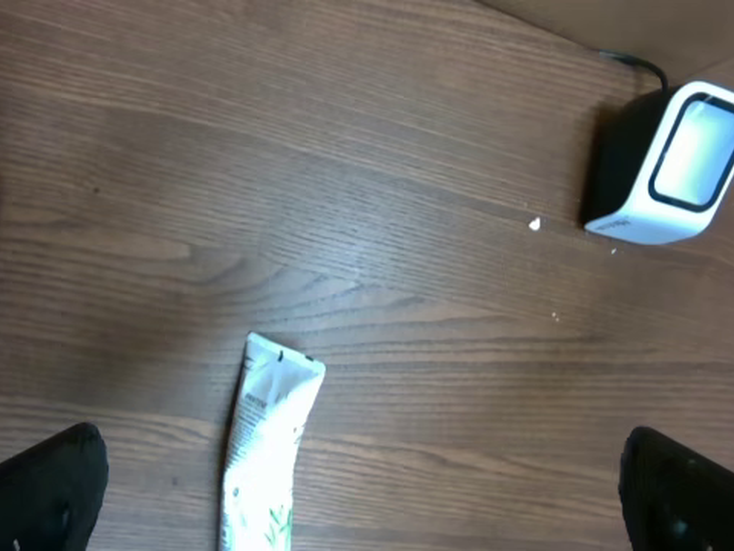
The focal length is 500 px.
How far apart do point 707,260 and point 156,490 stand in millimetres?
545

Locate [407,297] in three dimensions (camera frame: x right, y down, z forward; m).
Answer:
(0.033, 0.018, 0.407)

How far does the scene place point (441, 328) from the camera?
417mm

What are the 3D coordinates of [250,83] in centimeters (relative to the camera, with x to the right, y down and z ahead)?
(-8.7, -14.3, 36.7)

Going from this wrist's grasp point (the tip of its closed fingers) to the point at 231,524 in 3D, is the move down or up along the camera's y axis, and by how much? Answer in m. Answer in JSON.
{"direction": "down", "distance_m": 0.136}

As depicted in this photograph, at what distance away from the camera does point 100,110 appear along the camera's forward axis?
1.104 feet

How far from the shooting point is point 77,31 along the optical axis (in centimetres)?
33.2

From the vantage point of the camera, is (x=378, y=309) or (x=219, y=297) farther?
(x=378, y=309)

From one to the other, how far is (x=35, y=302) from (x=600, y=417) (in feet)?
1.566

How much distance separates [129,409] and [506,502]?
12.77 inches

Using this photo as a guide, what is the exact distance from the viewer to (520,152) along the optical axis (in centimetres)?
43.7

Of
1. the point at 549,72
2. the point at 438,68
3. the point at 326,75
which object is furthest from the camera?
the point at 549,72

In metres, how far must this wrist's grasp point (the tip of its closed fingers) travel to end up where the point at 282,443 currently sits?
0.255

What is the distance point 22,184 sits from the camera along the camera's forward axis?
32.3 cm

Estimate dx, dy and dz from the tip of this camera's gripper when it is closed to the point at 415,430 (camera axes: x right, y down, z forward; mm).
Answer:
(42, 94, 316)

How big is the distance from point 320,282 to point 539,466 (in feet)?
0.857

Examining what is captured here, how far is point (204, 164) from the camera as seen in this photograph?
358 millimetres

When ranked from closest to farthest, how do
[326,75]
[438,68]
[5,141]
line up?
[5,141], [326,75], [438,68]

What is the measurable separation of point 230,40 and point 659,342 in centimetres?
47.1

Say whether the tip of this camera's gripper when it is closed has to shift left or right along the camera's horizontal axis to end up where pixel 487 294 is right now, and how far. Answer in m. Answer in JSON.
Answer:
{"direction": "right", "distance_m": 0.106}

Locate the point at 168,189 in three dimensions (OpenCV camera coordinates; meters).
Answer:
(-0.141, -0.062, 0.351)

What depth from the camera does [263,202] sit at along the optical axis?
37.1 centimetres

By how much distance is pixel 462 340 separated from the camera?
423 millimetres

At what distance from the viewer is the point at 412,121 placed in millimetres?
405

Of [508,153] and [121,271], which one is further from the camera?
[508,153]

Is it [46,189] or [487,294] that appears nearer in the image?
[46,189]

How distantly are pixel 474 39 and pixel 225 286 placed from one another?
29.1cm
